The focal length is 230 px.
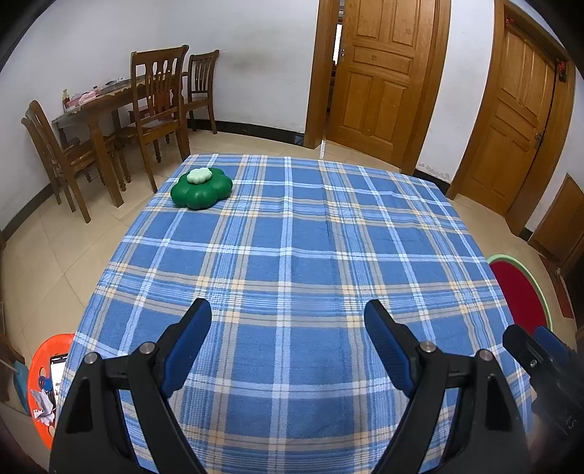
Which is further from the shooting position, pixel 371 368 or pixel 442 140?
pixel 442 140

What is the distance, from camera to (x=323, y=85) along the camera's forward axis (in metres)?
1.533

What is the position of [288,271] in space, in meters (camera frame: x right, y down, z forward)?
(-0.002, 0.033, 0.241)

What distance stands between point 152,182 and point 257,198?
130.5cm

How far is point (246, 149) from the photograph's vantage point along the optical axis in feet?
5.916

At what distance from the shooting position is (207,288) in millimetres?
217

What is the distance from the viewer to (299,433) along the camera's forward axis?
0.126 meters

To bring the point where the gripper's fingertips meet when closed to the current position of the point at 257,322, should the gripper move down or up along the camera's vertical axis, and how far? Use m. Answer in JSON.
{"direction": "down", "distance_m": 0.040}

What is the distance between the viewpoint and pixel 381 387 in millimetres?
154

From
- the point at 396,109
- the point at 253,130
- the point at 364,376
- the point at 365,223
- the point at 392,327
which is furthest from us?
the point at 253,130

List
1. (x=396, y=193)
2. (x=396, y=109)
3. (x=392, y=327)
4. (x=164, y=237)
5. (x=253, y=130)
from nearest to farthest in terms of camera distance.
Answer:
1. (x=392, y=327)
2. (x=164, y=237)
3. (x=396, y=193)
4. (x=396, y=109)
5. (x=253, y=130)

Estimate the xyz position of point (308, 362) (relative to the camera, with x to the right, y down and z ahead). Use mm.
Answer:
(17, 104, 172)

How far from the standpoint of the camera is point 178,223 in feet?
0.918

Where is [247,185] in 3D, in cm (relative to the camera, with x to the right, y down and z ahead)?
(-7.0, -9.2, 35.9)

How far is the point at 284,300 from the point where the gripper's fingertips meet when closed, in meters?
0.088

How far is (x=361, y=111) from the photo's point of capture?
68.14 inches

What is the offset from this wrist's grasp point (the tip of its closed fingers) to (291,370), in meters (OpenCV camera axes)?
(0.001, 0.074, 0.035)

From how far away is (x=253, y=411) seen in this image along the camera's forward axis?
137mm

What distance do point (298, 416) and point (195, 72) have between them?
2625 millimetres

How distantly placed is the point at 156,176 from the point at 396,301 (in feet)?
5.825

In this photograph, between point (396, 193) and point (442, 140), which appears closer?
point (396, 193)

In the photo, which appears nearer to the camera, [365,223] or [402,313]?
[402,313]

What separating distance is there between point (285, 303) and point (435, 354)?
0.532 feet

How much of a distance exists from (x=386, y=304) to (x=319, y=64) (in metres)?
1.854

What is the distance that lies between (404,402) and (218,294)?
208 mm

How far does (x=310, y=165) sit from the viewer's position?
0.425 m

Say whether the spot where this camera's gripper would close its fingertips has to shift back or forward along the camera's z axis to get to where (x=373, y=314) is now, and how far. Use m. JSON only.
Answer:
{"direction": "back", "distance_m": 0.031}
